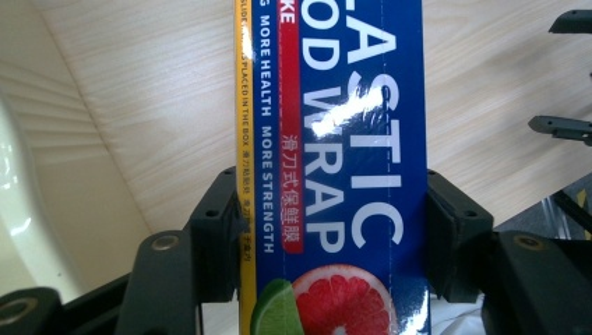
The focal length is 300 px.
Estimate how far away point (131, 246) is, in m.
0.22
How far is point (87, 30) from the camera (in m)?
0.24
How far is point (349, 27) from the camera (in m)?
0.09
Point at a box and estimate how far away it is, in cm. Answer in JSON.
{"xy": [331, 169], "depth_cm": 8.4}
